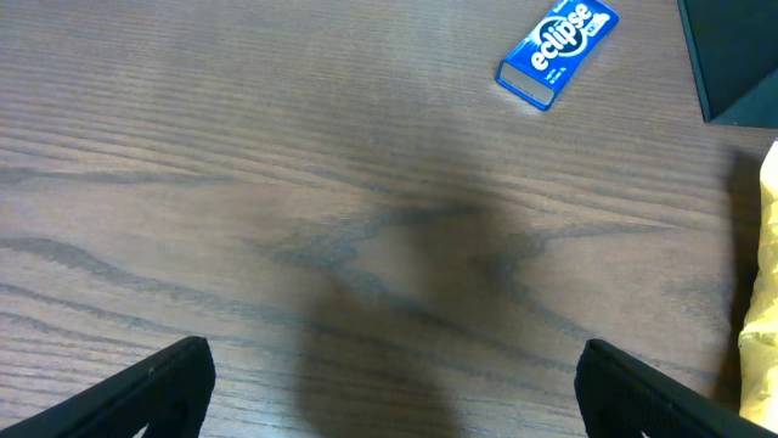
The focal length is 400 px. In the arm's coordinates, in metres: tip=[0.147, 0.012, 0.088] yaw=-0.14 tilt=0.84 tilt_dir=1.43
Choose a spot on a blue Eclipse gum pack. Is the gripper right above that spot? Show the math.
Blue Eclipse gum pack: at (536, 71)
Spot straight below the gripper: (389, 368)
Error right in the picture ≈ 0.082 m
Error up in the picture ≈ 0.160 m
Picture right, in the arm's axes = (cos(yaw), sin(yaw)) = (cos(-0.14), sin(-0.14)) = (0.990, -0.140)
Picture up, in the arm's axes = (-sin(yaw), cos(yaw)) = (0.140, 0.990)
Move = error right × picture right + error up × picture up = 0.082 × (0.990, -0.140) + 0.160 × (0.140, 0.990) = (0.104, 0.147) m
Goal = tip + move = (0.147, 0.012) + (0.104, 0.147) = (0.251, 0.159) m
Length of the move = √(0.104² + 0.147²) = 0.180 m
Lined up (within 0.02 m)? 0.180 ≥ 0.02, so no
